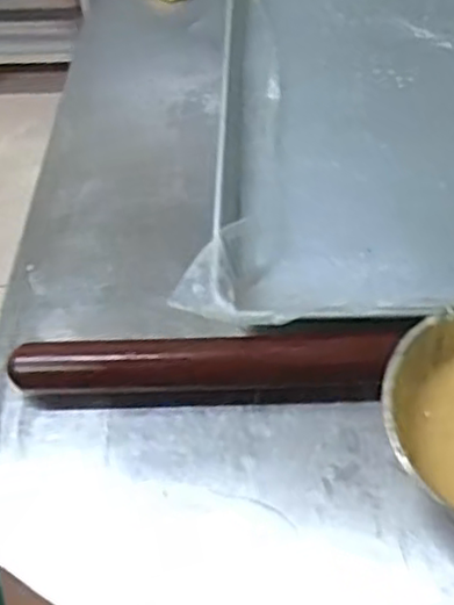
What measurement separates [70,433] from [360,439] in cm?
22.2

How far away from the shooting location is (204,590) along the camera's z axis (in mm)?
577

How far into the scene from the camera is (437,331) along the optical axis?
0.575m

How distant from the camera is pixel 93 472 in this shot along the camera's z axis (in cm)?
61.1

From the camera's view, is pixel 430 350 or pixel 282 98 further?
pixel 282 98

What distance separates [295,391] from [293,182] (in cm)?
22.2

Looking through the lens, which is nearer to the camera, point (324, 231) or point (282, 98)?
point (324, 231)

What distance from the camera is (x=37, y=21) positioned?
208.7 centimetres

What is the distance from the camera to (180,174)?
30.63 inches

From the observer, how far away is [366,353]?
0.609m

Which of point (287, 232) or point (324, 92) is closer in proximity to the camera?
point (287, 232)

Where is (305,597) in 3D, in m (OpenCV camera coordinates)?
(0.055, 0.200, 0.569)

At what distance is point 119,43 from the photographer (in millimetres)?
929

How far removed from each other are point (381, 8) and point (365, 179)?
27.0 centimetres

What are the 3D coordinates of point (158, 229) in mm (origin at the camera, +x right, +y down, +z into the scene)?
(-63, -69, 735)

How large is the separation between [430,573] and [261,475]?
0.433 ft

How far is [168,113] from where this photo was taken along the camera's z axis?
0.836 metres

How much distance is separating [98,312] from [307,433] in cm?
20.3

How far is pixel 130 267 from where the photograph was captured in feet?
2.314

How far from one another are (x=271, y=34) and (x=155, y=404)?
0.451m

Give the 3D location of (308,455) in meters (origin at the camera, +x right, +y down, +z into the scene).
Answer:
(0.061, 0.111, 0.600)

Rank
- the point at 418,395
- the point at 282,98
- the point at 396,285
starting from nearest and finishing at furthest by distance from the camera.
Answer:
the point at 418,395 → the point at 396,285 → the point at 282,98

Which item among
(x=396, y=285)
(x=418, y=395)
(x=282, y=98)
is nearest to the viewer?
(x=418, y=395)
